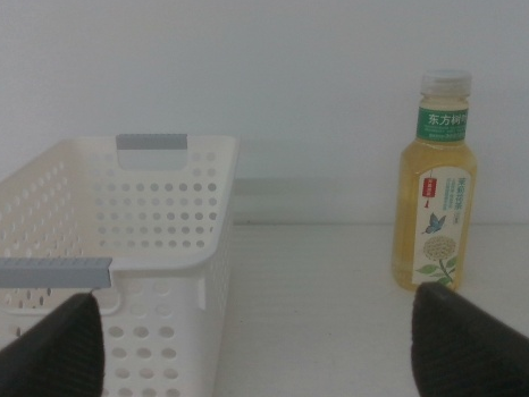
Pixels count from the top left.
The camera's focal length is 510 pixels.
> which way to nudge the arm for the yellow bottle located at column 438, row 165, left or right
Hmm, right.
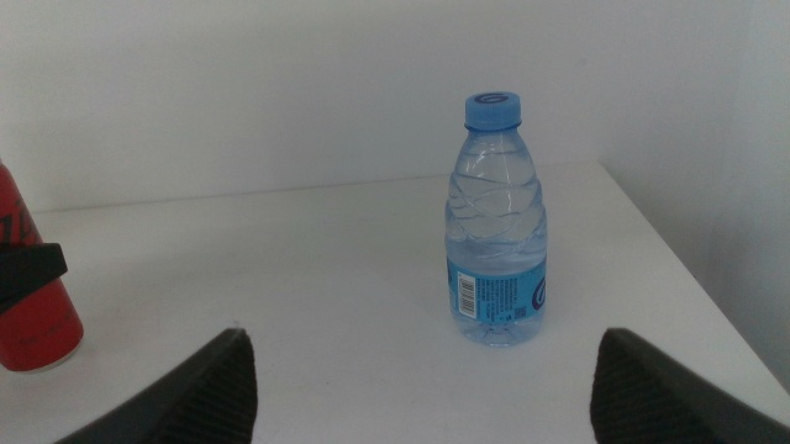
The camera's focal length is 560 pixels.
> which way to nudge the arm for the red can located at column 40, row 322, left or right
Hmm, left.
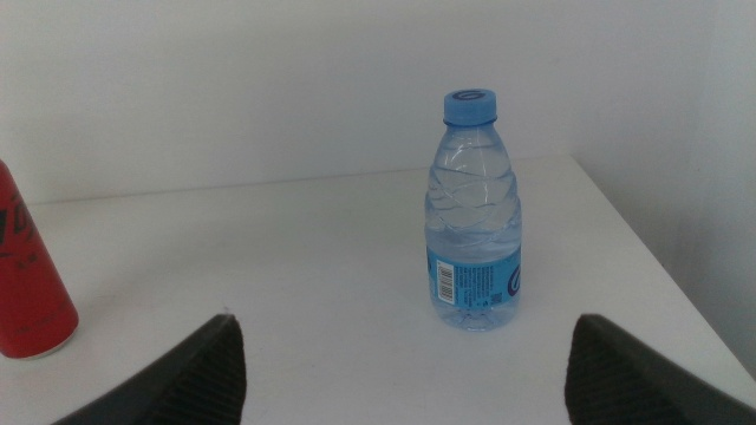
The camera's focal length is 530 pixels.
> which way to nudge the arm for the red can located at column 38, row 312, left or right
Hmm, left.
